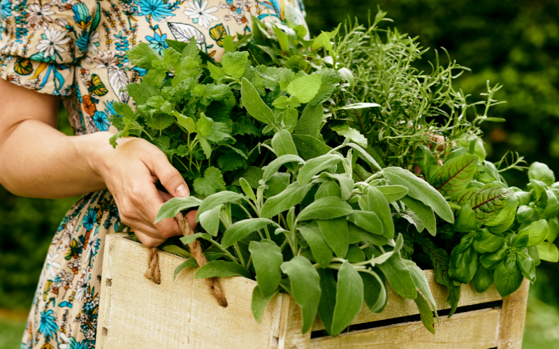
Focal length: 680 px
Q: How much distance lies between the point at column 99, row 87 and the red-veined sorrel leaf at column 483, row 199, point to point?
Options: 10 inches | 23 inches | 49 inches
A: 23 inches
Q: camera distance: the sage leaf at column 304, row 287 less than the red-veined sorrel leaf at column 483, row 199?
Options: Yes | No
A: Yes
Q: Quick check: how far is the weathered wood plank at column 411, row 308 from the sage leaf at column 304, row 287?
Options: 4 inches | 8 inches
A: 8 inches
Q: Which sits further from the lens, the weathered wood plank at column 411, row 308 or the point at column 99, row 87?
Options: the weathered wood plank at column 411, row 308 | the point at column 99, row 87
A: the point at column 99, row 87
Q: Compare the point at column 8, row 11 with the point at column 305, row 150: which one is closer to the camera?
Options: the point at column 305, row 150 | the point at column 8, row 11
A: the point at column 305, row 150
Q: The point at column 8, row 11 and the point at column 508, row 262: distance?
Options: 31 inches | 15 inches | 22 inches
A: 31 inches
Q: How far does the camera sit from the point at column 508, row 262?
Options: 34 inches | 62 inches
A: 34 inches
